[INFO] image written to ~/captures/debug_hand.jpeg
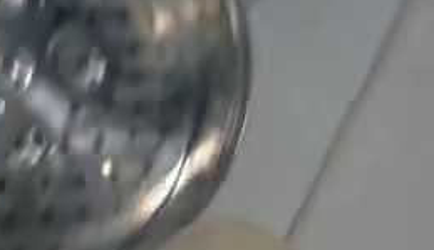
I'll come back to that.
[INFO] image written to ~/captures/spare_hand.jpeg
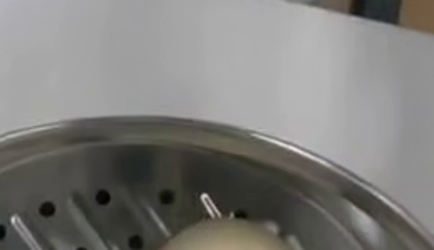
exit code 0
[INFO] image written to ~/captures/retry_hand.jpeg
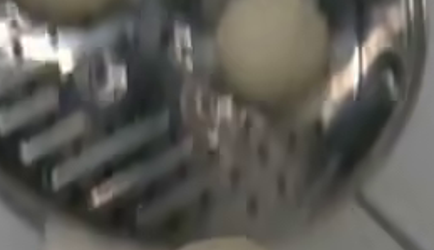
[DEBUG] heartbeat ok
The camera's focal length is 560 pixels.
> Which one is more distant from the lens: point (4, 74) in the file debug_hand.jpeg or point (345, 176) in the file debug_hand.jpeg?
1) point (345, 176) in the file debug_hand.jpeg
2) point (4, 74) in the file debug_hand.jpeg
1) point (345, 176) in the file debug_hand.jpeg
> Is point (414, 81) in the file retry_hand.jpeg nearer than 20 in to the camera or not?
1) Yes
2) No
1) Yes
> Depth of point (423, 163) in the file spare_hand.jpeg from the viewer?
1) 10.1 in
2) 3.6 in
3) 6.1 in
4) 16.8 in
4) 16.8 in
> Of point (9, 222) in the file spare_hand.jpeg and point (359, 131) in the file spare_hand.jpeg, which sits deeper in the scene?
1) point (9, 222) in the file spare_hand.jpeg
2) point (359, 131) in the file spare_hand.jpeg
2) point (359, 131) in the file spare_hand.jpeg
